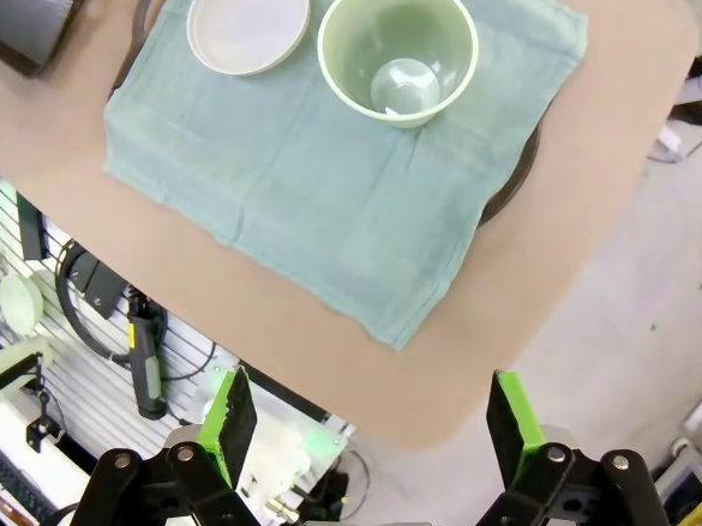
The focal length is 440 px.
Q: Identify whichever of point (510, 255) and point (649, 230) lies farther from the camera. Tell me briefly.
A: The farther one is point (649, 230).
Q: Identify whichever of point (30, 241) and point (299, 188) lies farther from the camera. Tell me briefly.
A: The farther one is point (30, 241).
Q: Identify whichever of point (378, 156) and point (684, 374) lies farther from the camera. Tell me briefly.
A: The farther one is point (684, 374).
Q: Tell me the distance between the camera and point (291, 195). Tell me briefly.
A: It's roughly 39.5 centimetres from the lens.
